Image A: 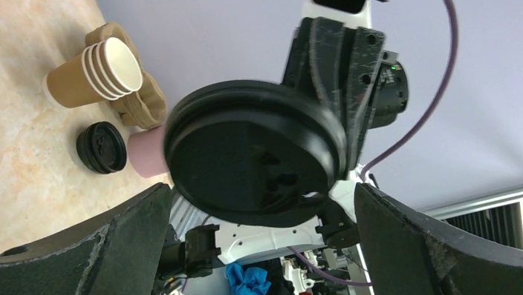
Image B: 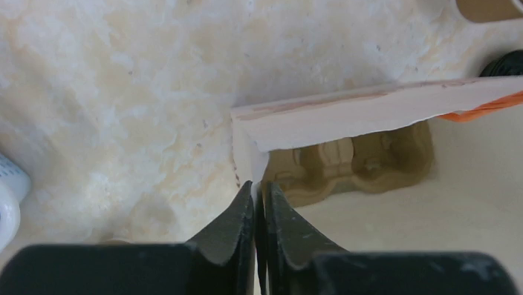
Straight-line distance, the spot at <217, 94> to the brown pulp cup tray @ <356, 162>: 0.18 m.
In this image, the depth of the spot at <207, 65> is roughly 0.36 m.
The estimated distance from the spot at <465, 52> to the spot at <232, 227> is 0.42 m.
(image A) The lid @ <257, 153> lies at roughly 0.14 m from the camera.
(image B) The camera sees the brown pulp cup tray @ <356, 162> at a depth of 0.38 m.
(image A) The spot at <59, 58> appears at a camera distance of 0.56 m.
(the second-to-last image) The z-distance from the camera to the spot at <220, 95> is 0.13 m.
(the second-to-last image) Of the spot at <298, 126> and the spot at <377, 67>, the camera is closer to the spot at <298, 126>.
